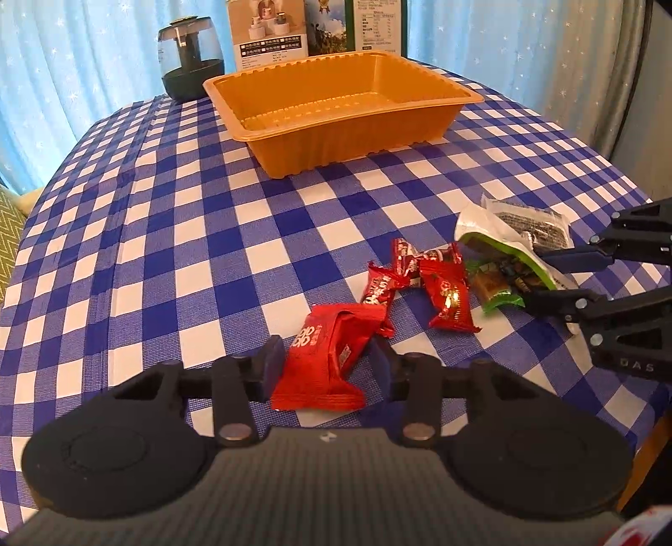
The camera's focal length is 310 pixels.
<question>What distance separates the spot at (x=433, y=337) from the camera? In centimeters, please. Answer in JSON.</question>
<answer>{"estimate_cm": 17.5}</answer>
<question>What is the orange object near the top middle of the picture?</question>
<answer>An empty plastic tray</answer>
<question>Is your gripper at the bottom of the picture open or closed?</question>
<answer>Partly open, around a red packet</answer>
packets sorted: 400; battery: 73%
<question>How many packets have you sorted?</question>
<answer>400 packets</answer>
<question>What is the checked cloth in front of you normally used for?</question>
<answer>It is used to cover and protect a table.</answer>
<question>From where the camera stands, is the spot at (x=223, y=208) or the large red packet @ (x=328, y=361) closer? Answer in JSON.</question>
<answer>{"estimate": "large red packet @ (x=328, y=361)"}</answer>
